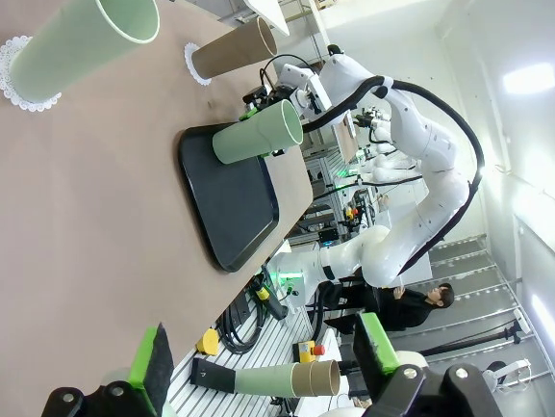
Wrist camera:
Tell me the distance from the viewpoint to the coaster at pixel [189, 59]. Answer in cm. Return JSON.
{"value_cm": 62.9}

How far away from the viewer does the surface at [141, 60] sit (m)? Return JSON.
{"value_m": 0.494}

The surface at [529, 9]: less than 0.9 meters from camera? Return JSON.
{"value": false}

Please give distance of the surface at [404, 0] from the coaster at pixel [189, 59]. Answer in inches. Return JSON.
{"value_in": 152.6}

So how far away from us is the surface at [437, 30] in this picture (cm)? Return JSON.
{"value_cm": 422.1}

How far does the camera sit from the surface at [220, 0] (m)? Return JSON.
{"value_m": 2.180}

